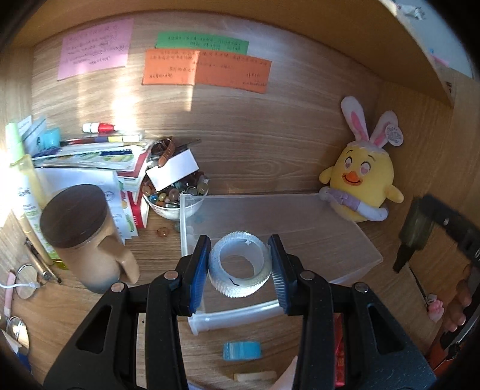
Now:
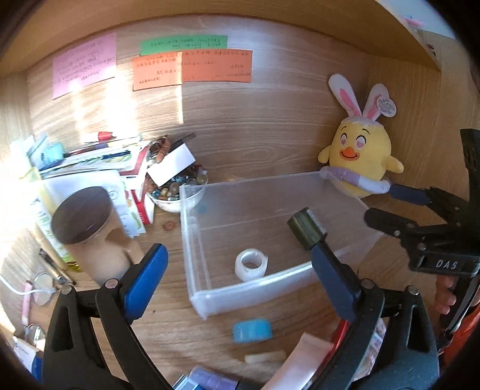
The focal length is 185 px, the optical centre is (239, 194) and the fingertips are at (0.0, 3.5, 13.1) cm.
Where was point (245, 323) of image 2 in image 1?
[235, 342]
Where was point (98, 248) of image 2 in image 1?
[90, 255]
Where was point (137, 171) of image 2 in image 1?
[137, 173]
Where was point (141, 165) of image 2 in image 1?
[142, 167]
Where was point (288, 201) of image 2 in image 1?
[286, 220]
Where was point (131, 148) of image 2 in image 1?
[133, 147]
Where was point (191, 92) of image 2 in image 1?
[203, 95]
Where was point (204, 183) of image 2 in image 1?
[205, 192]
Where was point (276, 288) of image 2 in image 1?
[271, 311]
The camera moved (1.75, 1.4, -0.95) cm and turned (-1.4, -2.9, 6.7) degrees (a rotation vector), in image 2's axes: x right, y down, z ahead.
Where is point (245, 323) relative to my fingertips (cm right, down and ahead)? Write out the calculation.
In image 1: (235, 342)
Lens distortion: too large to triangulate
Depth by eye ~ 14.5 cm
Right of the camera ~ 0.5 cm
Down from the camera ~ 12.4 cm
Offset = (right, down, depth) - fingertips = (0.5, 12.4, 14.5) - (0.0, 3.5, 13.1) = (0.5, 8.9, 1.4) cm
Between the fingers? no
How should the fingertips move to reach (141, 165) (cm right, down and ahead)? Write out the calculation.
In image 1: (142, 167)
Lens distortion: large, but it has little effect on this depth
Corrected for the turn = (142, 167) rotated by (1.4, 2.9, -6.7) degrees = (151, 174)
Disparity in x = 151 - 141 = 10 px
Pixels from centre = 151 - 239 = -88 px
Depth = (focal length * move right - pixels from centre * move ahead) / disparity = (185 * 1.75 - (-88) * (-0.95)) / 10 = (323.75 - 83.6) / 10 = 240.15 / 10 = 24.0 cm
Right of the camera ~ -14.3 cm
Down from the camera ~ -4.2 cm
Offset = (right, down, depth) - fingertips = (-14.3, -4.2, 24.0) - (0.0, 3.5, 13.1) = (-14.3, -7.7, 10.9) cm
Between the fingers? no
